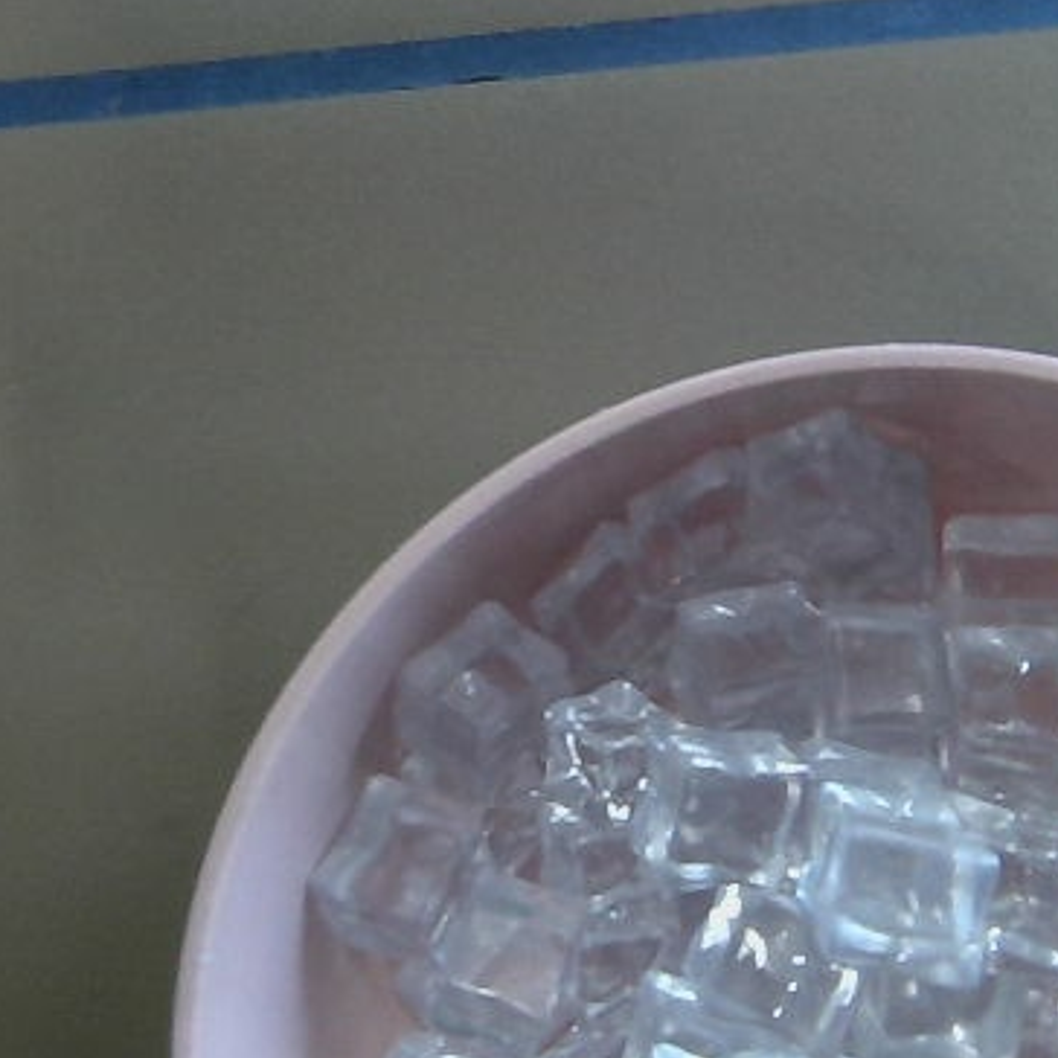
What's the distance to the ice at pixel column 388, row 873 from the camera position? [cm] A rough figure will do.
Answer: 23
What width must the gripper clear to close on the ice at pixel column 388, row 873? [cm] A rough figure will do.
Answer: 2
